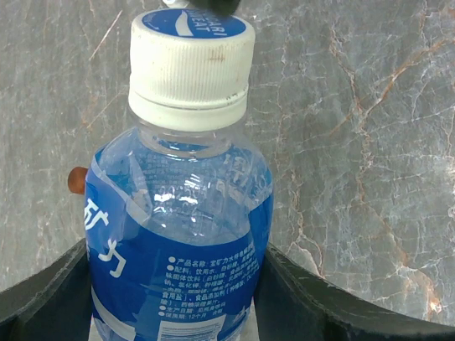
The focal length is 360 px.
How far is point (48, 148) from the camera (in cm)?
46.7
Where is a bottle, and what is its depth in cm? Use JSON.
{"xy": [178, 188], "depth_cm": 9.6}
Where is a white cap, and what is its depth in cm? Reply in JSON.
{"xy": [191, 46], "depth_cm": 7.7}
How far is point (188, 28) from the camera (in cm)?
8.1
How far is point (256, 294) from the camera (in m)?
0.133
